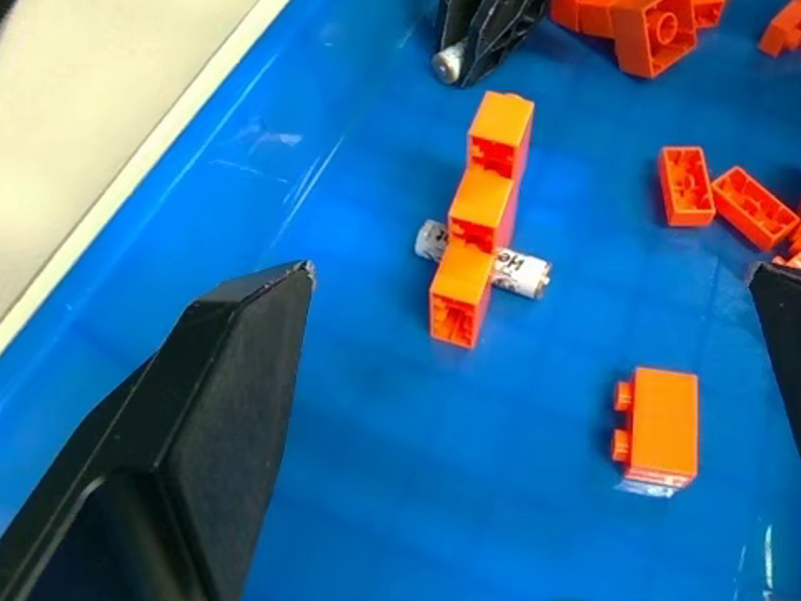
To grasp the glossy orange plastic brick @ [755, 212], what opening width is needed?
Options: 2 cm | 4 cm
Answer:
2 cm
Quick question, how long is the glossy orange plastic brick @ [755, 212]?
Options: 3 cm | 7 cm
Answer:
3 cm
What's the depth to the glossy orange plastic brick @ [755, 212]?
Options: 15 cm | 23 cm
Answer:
23 cm
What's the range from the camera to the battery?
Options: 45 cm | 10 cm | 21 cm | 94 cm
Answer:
21 cm
